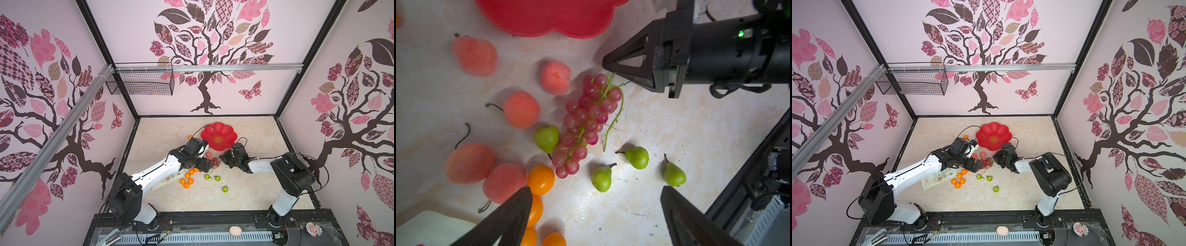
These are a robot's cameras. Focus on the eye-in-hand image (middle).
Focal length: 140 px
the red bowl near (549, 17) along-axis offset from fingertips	188 mm
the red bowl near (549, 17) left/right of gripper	Left
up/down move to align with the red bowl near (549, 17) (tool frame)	Up by 120 mm
